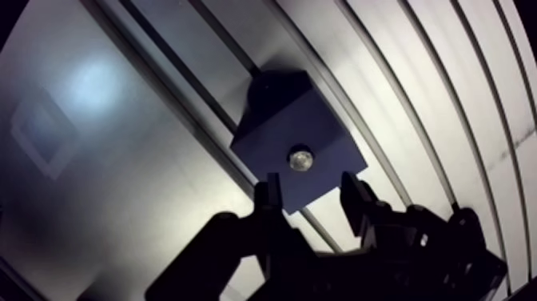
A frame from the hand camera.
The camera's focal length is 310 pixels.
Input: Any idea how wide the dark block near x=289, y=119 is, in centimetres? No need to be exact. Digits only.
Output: 7
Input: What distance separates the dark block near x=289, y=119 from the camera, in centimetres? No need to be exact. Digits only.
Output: 21
